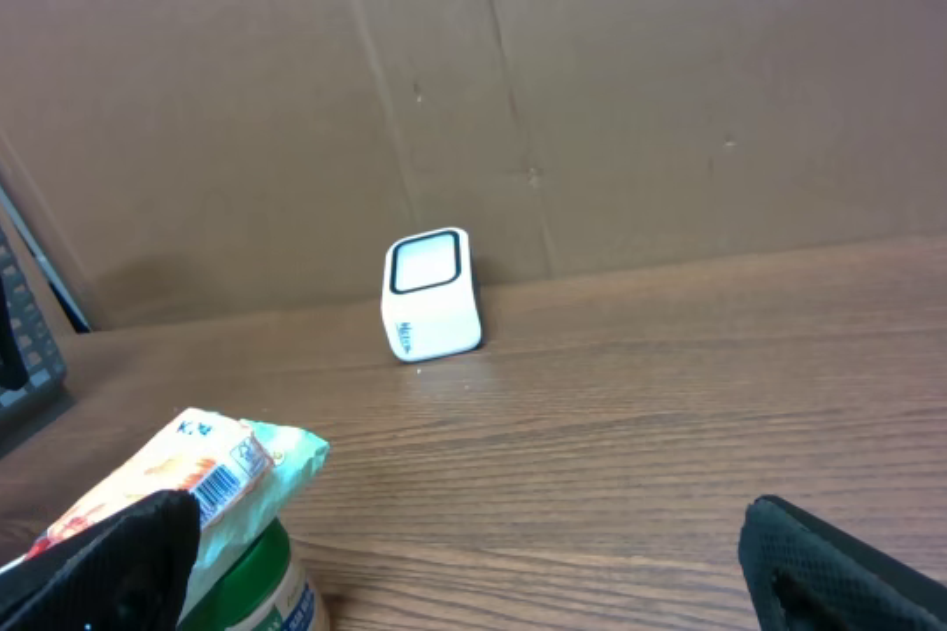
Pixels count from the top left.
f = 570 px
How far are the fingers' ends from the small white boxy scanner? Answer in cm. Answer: 44.0
